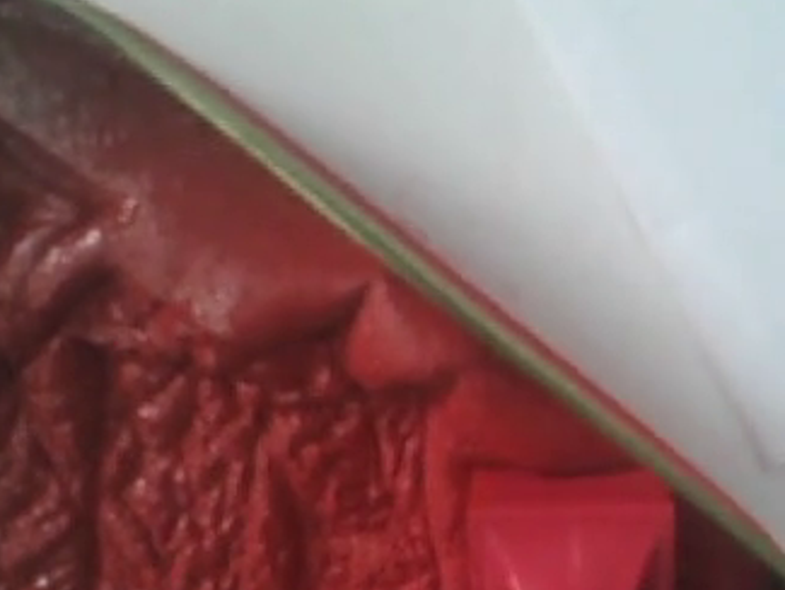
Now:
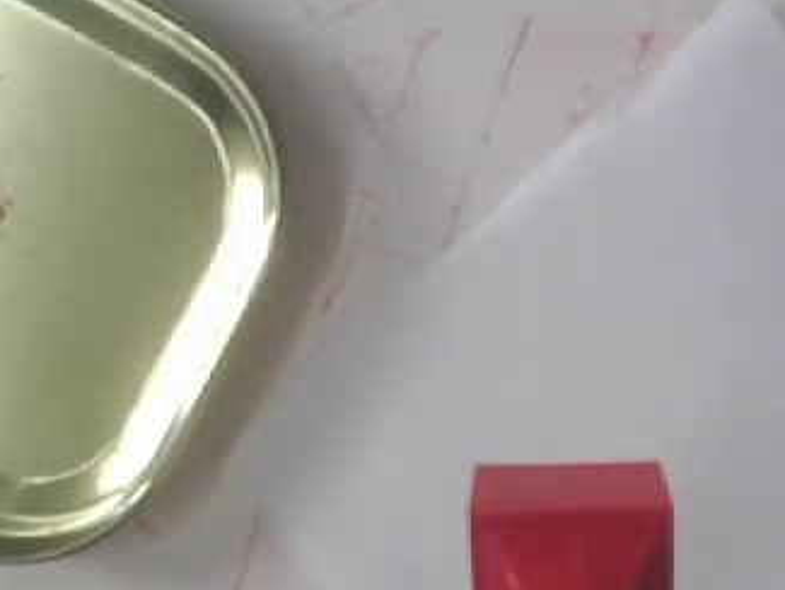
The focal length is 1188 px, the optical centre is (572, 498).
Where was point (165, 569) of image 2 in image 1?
out of view
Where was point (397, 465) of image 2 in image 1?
out of view
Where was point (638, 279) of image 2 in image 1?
out of view
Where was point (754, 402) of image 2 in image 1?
out of view
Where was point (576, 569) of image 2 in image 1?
moved
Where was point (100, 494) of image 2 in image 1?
out of view
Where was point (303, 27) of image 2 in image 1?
out of view
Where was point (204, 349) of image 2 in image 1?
out of view
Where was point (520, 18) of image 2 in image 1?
out of view
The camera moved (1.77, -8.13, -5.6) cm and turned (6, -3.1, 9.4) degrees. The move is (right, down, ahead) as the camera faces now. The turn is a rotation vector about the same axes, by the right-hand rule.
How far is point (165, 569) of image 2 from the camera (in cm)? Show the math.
Match in image 1: out of view, so can't triangulate
Depth by eye: about 18.4 cm
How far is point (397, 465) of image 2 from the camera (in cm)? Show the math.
Match in image 1: out of view, so can't triangulate
Depth by eye: about 18.3 cm
